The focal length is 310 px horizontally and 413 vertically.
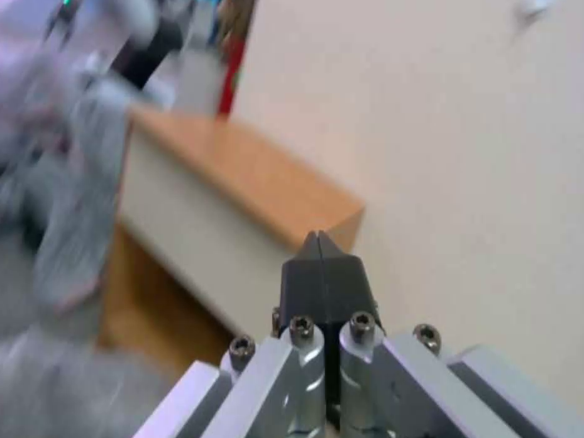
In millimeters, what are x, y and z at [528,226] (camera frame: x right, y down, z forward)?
(456, 11, 579)

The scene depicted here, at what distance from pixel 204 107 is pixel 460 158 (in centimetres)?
91.2

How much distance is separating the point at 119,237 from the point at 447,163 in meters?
0.678

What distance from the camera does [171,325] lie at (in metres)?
0.752

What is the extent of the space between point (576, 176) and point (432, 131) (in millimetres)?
251

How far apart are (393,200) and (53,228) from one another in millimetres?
808

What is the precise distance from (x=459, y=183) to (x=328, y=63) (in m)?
0.353

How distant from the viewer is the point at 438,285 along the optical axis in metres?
0.672

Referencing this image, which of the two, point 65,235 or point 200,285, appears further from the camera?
point 65,235

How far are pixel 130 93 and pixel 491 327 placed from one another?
150.9cm

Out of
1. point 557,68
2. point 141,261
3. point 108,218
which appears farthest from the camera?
point 108,218

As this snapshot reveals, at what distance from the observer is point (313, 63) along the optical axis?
2.409 ft

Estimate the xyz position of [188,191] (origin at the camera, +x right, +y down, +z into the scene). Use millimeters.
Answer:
(-171, -34, 505)

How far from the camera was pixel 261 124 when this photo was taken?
2.695 feet

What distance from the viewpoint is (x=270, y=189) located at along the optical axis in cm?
53.1

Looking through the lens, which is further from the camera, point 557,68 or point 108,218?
point 108,218

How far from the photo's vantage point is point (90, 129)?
3.243 feet

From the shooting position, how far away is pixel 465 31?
58.3 centimetres

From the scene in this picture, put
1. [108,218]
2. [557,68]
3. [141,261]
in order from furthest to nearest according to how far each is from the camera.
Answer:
1. [108,218]
2. [141,261]
3. [557,68]

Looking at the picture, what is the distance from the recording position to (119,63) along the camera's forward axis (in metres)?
1.450

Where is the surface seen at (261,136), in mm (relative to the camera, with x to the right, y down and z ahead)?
(-82, -165, 818)

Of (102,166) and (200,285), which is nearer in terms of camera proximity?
(200,285)

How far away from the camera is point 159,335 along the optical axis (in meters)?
0.716
